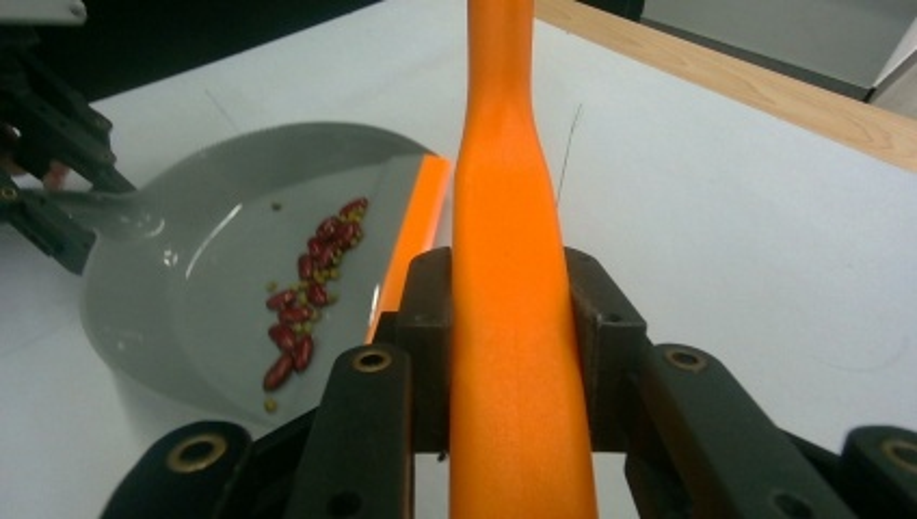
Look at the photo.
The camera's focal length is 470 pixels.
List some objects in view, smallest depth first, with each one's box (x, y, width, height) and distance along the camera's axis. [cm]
- red bean: [262, 352, 32, 39]; 21.7 cm
- red bean: [292, 333, 22, 39]; 22.2 cm
- red bean: [268, 324, 28, 28]; 22.7 cm
- red bean: [279, 307, 32, 17]; 23.5 cm
- red bean: [266, 290, 30, 21]; 23.9 cm
- red bean: [307, 285, 26, 22]; 24.0 cm
- red bean: [298, 253, 18, 28]; 25.2 cm
- red bean: [311, 242, 31, 28]; 25.4 cm
- red bean: [335, 221, 28, 30]; 26.1 cm
- red bean: [316, 216, 26, 24]; 26.6 cm
- red bean: [340, 197, 28, 24]; 27.5 cm

